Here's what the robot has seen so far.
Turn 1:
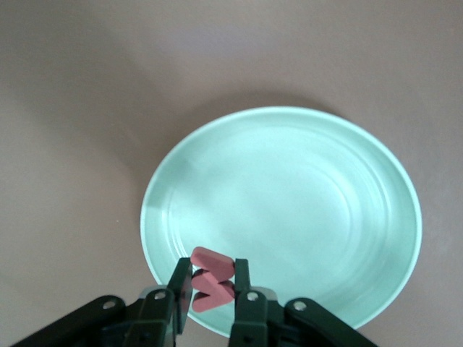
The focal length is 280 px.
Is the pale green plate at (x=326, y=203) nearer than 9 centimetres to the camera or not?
no

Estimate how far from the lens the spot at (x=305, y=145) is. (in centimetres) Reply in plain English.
Depth: 19.3 centimetres.

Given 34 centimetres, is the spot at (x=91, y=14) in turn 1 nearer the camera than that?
yes

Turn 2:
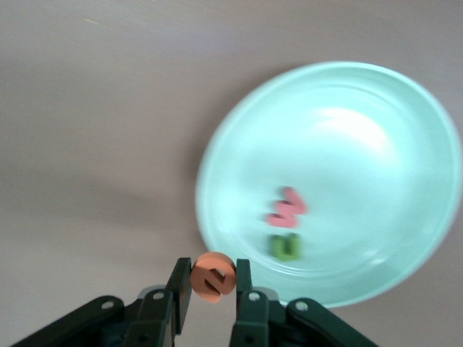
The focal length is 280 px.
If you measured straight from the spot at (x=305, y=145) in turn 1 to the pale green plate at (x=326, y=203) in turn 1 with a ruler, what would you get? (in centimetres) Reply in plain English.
It comes to 4.9 centimetres.

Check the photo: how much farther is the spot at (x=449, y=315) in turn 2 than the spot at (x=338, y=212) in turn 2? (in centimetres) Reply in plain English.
I'd say 4.4 centimetres.

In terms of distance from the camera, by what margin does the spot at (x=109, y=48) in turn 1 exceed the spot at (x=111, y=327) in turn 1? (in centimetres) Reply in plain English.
Something like 8.6 centimetres.

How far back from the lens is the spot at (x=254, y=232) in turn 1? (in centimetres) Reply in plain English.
Somewhere near 22.4 centimetres.

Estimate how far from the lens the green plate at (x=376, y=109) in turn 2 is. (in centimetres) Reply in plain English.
The camera is 20.9 centimetres from the green plate at (x=376, y=109) in turn 2.

